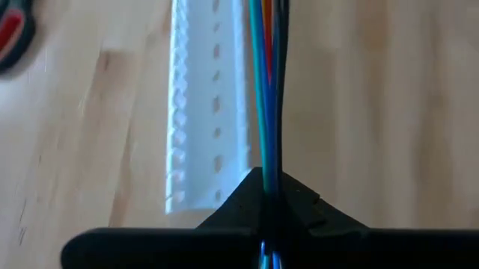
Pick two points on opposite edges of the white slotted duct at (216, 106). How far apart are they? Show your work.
Physical span ≈ 6.6 cm
Opposite edges: (169, 106), (246, 106)
Apparent span = 246 - 169 = 77 px
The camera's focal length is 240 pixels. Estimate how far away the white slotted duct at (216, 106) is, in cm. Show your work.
Depth = focal length · physical span / apparent span = 240 · 6.6 / 77 = 20.6 cm
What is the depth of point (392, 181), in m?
0.186
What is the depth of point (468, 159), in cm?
18.6
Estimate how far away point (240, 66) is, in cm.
21.0
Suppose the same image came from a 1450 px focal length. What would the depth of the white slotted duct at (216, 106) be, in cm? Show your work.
Depth = focal length · physical span / apparent span = 1450 · 6.6 / 77 = 124.3 cm
